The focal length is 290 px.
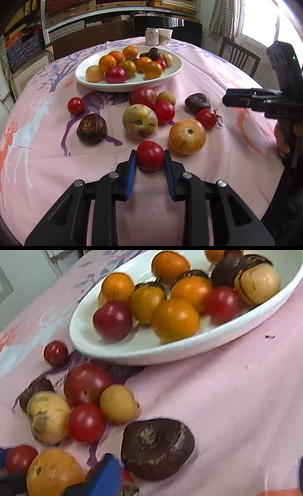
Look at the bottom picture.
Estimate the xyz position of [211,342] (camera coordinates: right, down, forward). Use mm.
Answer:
(41, -21, 195)

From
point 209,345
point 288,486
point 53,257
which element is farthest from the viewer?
point 53,257

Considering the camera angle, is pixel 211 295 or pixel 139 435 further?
pixel 211 295

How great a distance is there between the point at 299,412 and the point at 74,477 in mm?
141

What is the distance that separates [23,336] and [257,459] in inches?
17.06

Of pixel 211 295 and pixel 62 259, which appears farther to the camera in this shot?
pixel 62 259

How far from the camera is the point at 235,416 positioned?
6.76 inches

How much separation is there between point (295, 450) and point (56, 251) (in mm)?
1685

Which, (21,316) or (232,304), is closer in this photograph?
(232,304)

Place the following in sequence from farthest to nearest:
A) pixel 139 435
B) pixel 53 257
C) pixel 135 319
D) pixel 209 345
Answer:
1. pixel 53 257
2. pixel 135 319
3. pixel 209 345
4. pixel 139 435

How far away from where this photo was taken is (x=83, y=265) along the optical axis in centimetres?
64.1

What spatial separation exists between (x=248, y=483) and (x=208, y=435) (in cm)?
4.3

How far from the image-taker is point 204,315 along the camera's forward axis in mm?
255

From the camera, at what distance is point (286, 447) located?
0.454 feet

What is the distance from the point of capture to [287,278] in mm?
220

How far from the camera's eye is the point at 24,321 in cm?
51.0

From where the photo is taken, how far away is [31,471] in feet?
0.575

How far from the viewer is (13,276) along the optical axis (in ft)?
4.362

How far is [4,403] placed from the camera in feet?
1.065

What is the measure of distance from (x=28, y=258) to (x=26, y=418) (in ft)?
4.581

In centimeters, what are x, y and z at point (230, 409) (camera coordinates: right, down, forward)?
(5.0, 2.3, 17.9)

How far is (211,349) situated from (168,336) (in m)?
0.036

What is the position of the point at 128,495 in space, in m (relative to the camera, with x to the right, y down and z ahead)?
(-0.016, 0.070, 0.157)
